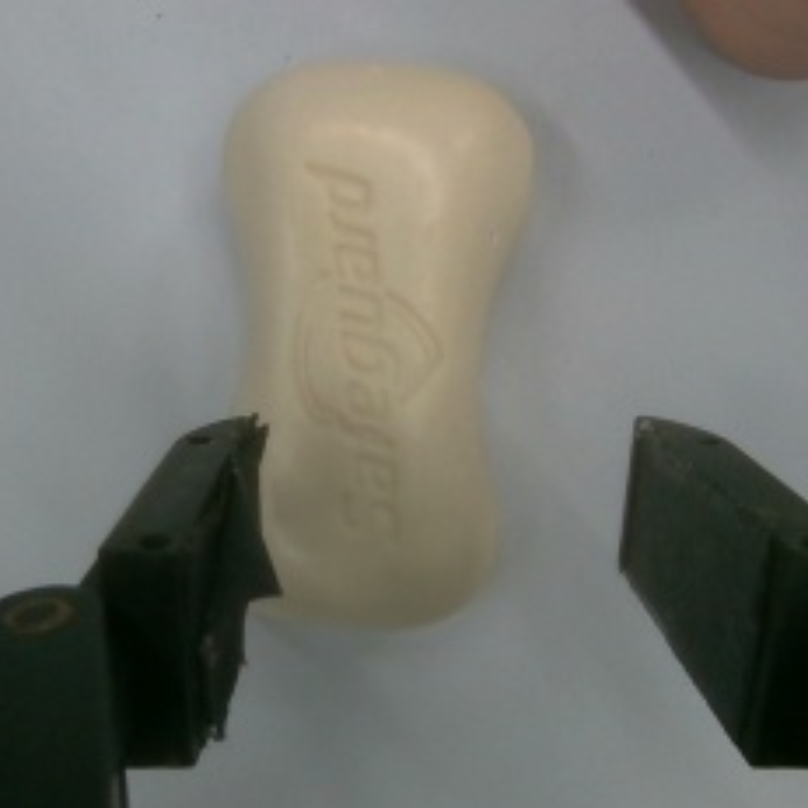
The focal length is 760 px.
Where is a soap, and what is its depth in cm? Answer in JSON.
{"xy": [376, 148], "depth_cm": 12.2}
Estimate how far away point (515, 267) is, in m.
0.14
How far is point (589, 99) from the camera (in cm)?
14.1
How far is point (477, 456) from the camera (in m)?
0.13
